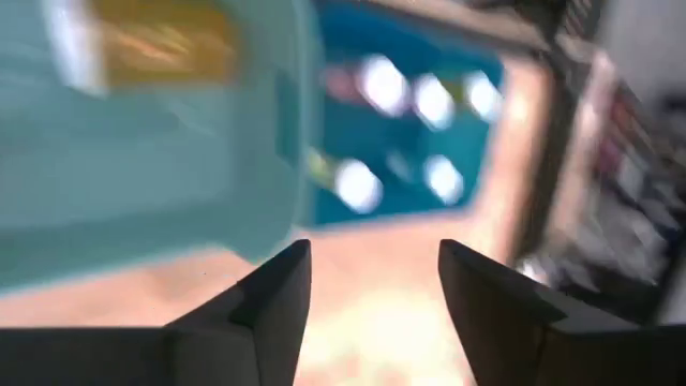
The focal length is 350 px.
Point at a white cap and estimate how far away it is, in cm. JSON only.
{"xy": [358, 187], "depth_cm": 21.9}
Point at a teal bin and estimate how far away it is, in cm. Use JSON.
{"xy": [151, 172], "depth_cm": 20.3}
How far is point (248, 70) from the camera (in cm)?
19.7
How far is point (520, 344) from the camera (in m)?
0.065
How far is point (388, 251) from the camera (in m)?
0.353
